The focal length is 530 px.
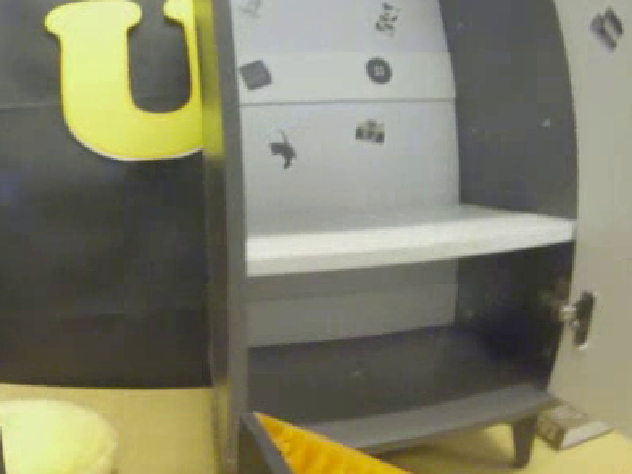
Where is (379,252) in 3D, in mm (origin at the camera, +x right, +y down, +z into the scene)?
(59, 16, 473)

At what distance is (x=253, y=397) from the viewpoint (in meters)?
0.59

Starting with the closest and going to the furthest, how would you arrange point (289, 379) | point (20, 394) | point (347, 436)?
point (347, 436)
point (289, 379)
point (20, 394)

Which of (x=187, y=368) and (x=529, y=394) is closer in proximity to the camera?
(x=529, y=394)

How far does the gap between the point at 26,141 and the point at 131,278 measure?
32.3 cm

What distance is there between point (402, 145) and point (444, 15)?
0.25 metres

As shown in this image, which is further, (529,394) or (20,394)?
(20,394)

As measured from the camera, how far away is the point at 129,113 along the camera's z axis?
2.611 ft

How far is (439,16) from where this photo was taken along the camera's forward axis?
0.76m

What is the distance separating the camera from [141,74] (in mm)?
806

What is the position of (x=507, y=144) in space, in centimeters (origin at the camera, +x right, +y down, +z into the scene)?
(26.6, -12.6, 65.7)

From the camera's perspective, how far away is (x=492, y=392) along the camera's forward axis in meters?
0.59

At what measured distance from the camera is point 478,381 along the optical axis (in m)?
0.62

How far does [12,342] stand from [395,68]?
830mm

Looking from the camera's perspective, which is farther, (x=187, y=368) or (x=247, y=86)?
(x=187, y=368)

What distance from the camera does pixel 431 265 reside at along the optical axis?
81.8 centimetres

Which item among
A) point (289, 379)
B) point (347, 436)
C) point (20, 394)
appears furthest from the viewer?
point (20, 394)

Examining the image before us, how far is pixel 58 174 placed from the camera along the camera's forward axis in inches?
30.02

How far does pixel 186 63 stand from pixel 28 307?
563 mm

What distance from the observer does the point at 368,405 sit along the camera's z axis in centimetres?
57.4

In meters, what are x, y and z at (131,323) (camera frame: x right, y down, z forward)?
(-0.311, 0.177, 0.848)

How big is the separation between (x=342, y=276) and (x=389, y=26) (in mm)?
429

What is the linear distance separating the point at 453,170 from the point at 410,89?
0.15 metres
